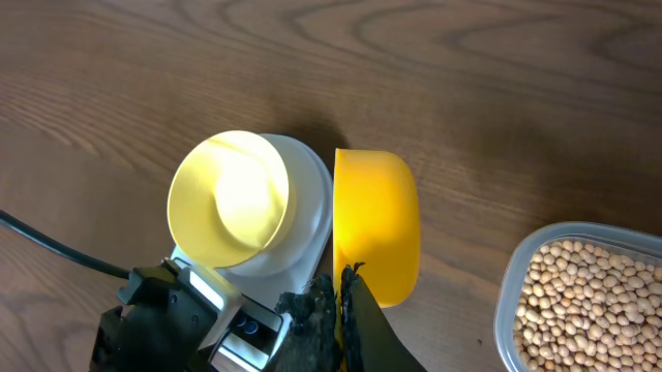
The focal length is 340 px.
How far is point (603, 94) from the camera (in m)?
0.298
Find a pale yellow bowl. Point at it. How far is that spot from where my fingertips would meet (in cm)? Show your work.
Where the fingertips would meet: at (327, 307), depth ≈ 9.5 cm
Pale yellow bowl: at (231, 197), depth ≈ 33.2 cm
Forward = object depth - fingertip depth = 33.2 - 9.5 = 23.7 cm
Right of the fingertips ≈ -9.5 cm
Down from the fingertips ≈ -2.1 cm
Distance = √(forward² + right² + down²) = √(23.7² + (-9.5)² + (-2.1)²) = 25.6 cm
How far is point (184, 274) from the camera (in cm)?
21.8
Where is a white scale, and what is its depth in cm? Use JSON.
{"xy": [276, 273], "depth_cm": 31.9}
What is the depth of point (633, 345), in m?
0.212
